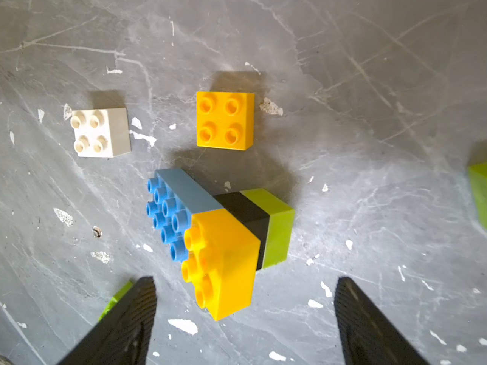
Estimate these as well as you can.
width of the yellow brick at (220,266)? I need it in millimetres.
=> 33 millimetres
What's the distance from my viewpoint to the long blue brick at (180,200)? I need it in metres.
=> About 0.138 metres.
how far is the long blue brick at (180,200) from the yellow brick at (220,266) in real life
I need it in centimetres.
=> It comes to 4.3 centimetres.
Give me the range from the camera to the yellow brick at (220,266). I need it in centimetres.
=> Somewhere near 10.9 centimetres.
